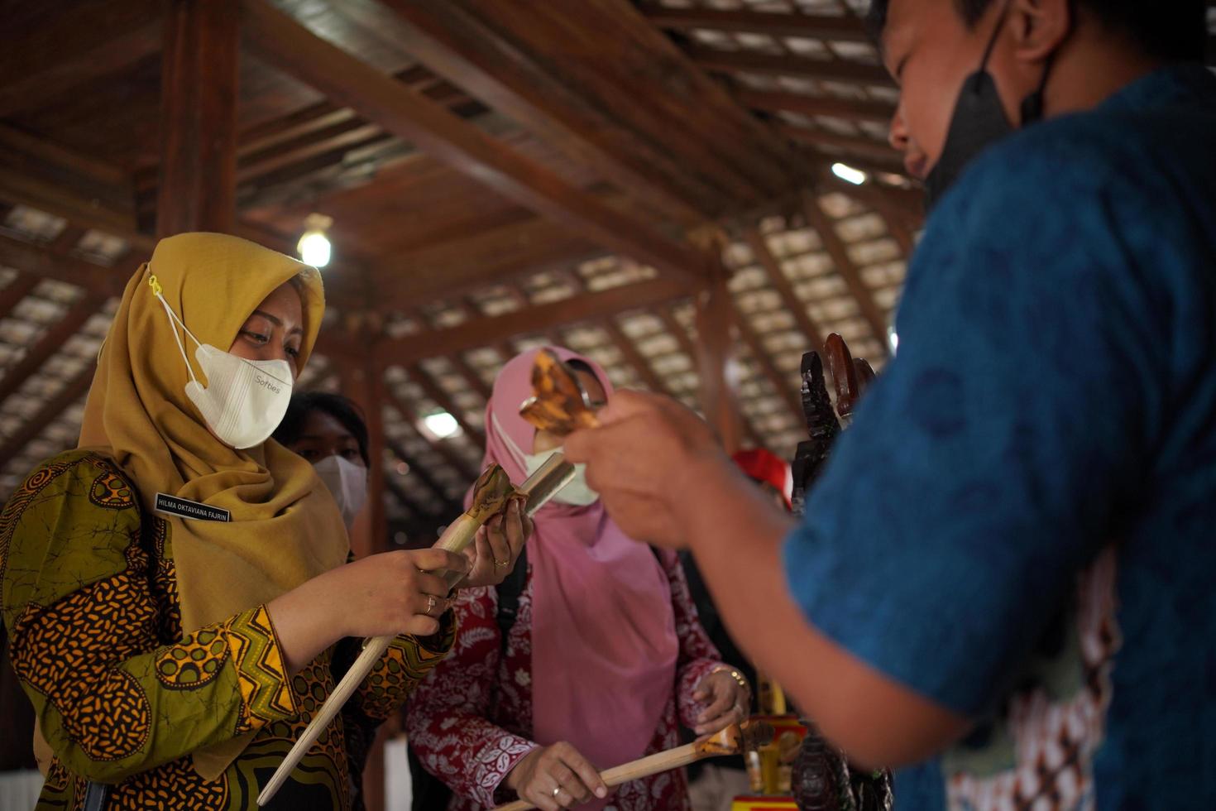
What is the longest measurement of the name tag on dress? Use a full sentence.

The overall length of the name tag on dress works out to 0.08 m.

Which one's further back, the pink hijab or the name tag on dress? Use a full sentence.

Of the pink hijab and the name tag on dress, the camera is farther from the pink hijab.

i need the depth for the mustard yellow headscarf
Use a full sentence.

The estimated depth of the mustard yellow headscarf from the camera is 1.74 m.

